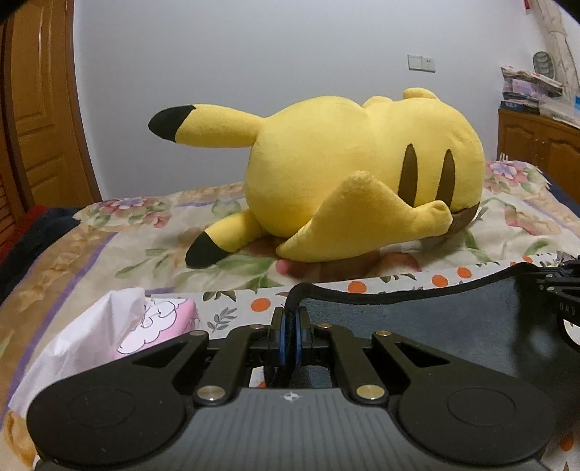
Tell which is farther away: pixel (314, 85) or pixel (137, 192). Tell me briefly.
Pixel (137, 192) is farther.
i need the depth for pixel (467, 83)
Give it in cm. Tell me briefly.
The camera is 110.9 centimeters from pixel (467, 83).
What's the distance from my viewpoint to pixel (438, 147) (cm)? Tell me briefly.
31.5 centimeters from the camera.
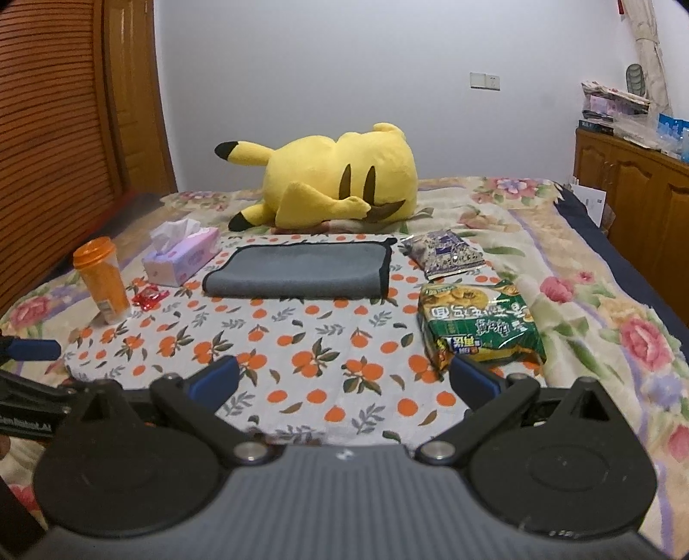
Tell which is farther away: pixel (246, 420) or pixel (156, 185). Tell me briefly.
Pixel (156, 185) is farther.
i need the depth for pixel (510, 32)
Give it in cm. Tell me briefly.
The camera is 116.1 centimeters from pixel (510, 32).
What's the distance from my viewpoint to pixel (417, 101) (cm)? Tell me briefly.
148.8 centimeters from the camera.
